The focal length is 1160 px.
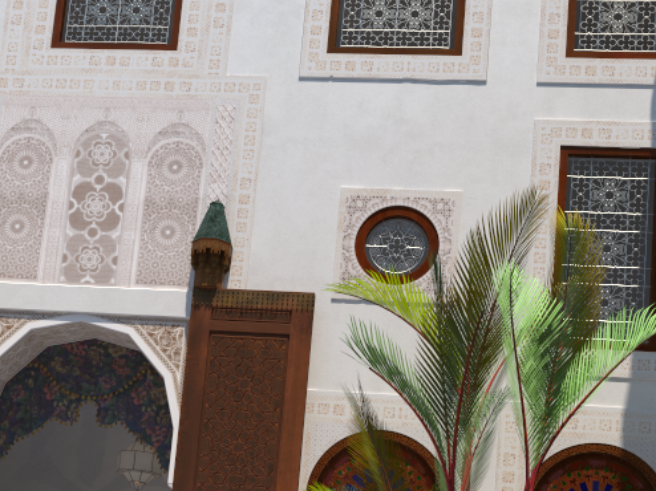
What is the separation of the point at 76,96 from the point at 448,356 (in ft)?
8.69

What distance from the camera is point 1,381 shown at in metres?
5.70

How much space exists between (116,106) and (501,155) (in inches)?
74.2

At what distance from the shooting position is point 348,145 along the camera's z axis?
5.82 meters

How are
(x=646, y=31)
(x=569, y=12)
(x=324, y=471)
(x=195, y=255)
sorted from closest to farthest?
(x=324, y=471)
(x=195, y=255)
(x=569, y=12)
(x=646, y=31)

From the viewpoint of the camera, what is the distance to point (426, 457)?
521 cm

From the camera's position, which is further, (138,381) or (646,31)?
(646,31)

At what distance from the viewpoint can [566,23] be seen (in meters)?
5.97

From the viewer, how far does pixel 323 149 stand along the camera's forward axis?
5823 mm

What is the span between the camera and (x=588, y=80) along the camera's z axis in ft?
19.2

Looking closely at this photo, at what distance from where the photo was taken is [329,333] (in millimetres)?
5469

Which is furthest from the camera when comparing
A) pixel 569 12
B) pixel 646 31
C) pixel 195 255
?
pixel 646 31

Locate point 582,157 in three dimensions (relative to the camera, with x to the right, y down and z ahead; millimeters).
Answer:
(1181, -389, 5750)

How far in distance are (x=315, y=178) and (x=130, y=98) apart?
1.02 meters

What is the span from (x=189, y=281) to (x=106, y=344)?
575 mm

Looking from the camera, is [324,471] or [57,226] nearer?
[324,471]

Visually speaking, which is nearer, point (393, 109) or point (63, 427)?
point (393, 109)

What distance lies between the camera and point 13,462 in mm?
7693

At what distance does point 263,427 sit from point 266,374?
0.82 ft

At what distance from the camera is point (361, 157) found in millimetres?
5793

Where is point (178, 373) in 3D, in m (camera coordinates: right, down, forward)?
(-0.70, 0.58, 5.44)

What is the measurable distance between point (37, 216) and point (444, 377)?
98.2 inches

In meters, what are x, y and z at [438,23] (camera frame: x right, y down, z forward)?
(0.74, -1.45, 8.49)
